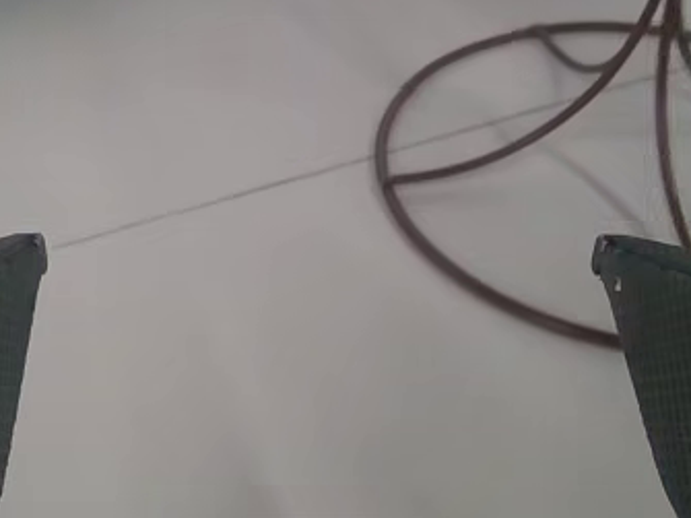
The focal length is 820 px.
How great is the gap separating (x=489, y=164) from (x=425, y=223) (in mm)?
33

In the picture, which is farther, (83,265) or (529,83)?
(529,83)

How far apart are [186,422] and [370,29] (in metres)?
0.183

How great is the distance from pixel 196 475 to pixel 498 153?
0.129 meters

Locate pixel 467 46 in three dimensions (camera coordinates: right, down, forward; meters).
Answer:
(0.044, -0.077, 0.299)

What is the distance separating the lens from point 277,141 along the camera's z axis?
0.265m

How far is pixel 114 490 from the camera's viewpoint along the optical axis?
0.574ft

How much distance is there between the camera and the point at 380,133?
264 mm

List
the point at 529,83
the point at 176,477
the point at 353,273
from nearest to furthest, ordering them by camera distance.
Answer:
the point at 176,477
the point at 353,273
the point at 529,83

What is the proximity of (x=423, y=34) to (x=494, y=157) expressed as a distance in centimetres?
8.4

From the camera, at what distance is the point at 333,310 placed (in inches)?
8.34

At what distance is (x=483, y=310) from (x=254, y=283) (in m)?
0.059

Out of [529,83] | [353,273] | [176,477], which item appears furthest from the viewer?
[529,83]

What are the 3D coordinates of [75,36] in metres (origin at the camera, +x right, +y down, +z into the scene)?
(-0.112, -0.092, 0.323)

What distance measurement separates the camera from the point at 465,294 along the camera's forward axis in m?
0.215

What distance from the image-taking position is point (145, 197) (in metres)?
0.246

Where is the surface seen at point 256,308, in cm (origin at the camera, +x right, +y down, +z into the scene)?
(-2.3, 1.3, 21.3)

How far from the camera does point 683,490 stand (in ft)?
0.294

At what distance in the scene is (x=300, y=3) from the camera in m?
0.334

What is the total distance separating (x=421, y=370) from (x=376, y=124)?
101 millimetres

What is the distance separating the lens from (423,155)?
0.257 meters

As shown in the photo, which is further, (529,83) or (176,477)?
(529,83)
